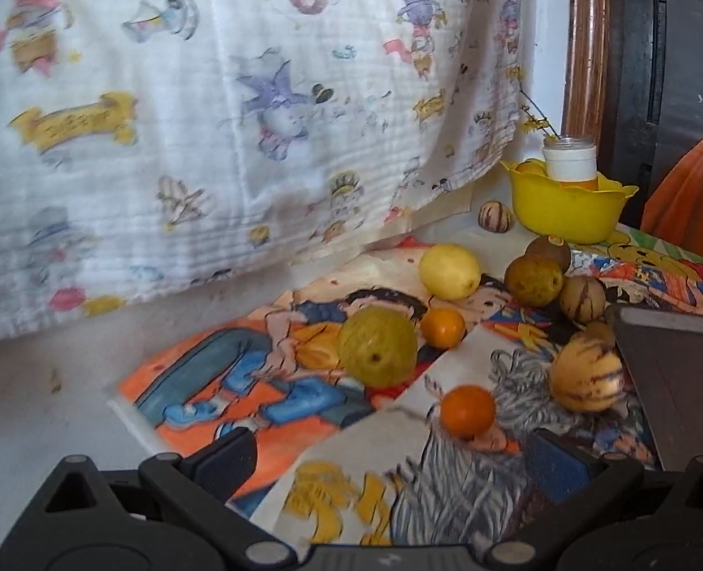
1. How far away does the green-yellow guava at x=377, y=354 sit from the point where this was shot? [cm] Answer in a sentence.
The range from the camera to the green-yellow guava at x=377, y=354 is 25.1 centimeters.
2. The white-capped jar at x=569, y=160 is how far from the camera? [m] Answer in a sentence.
The distance between the lens and the white-capped jar at x=569, y=160 is 0.522 meters.
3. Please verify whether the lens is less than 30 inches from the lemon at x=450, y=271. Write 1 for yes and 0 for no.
1
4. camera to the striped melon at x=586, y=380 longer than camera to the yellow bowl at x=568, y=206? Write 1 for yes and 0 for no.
0
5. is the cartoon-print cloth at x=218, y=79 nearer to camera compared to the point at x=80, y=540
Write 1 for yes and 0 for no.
0
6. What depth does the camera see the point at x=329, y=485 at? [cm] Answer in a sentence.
The range from the camera to the point at x=329, y=485 is 18.4 centimeters.
